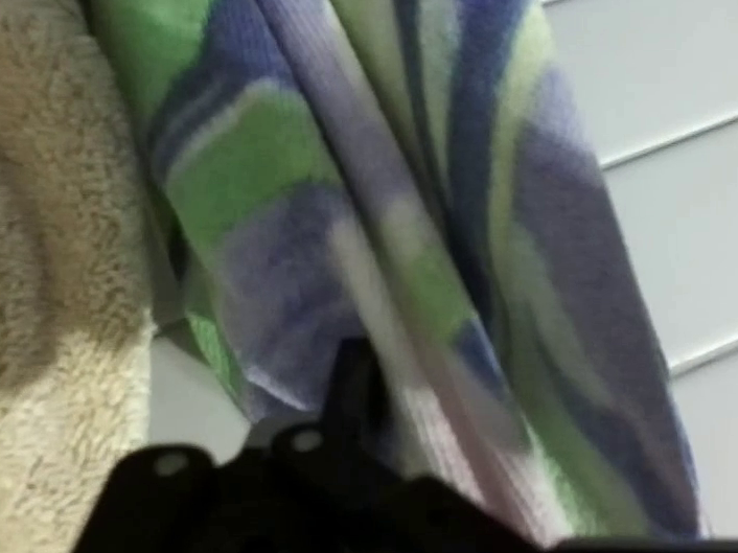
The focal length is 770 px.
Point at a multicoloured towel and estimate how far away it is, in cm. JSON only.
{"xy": [374, 168], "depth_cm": 14.9}
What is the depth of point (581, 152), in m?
0.146
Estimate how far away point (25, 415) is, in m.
0.150
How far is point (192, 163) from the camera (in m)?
0.151
